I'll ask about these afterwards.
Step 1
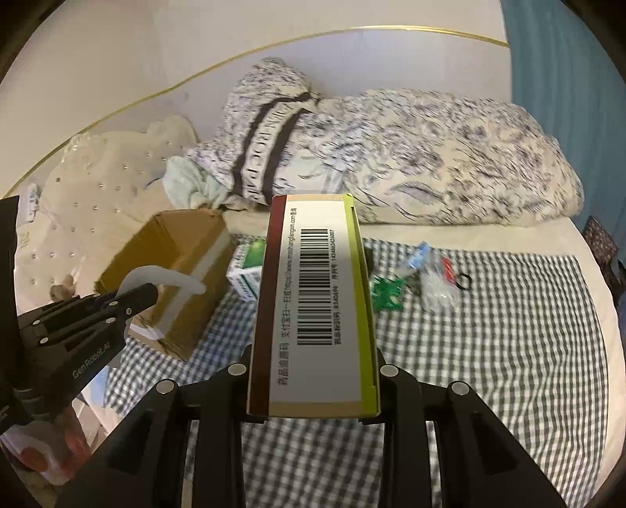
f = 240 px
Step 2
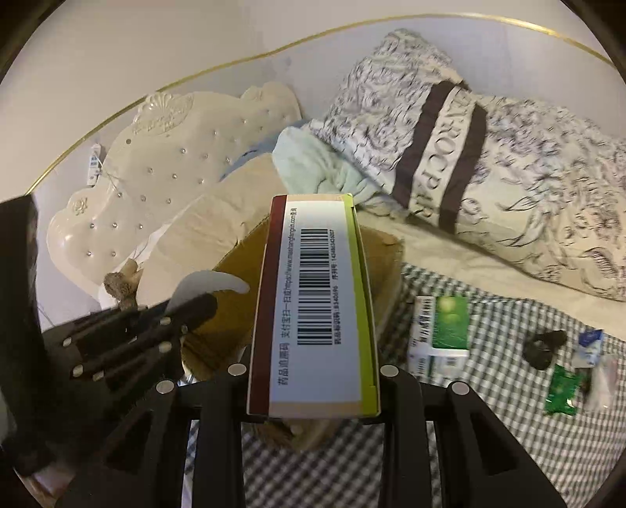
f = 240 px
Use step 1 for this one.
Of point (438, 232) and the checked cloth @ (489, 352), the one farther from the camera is point (438, 232).
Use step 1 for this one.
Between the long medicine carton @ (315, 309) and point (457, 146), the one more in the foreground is the long medicine carton @ (315, 309).
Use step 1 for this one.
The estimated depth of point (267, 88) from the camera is 67.7 centimeters.
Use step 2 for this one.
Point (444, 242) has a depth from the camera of 46.7 centimeters.
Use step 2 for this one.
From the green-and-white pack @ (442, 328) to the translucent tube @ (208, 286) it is 26.5 centimeters.
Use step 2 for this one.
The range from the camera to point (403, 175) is 38.9 centimeters.
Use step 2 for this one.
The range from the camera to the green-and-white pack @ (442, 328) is 26.1 centimeters.
